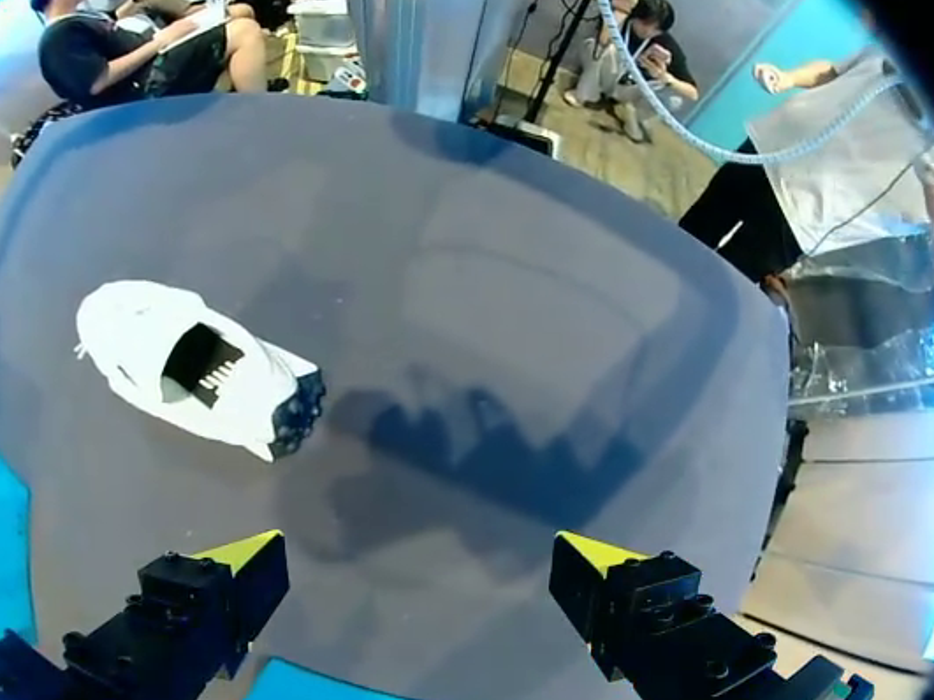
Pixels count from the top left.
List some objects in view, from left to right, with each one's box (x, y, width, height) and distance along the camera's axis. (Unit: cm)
1. white shoe: [76, 281, 249, 182]; 27.7 cm
2. white shoe: [621, 104, 25, 38]; 130.7 cm

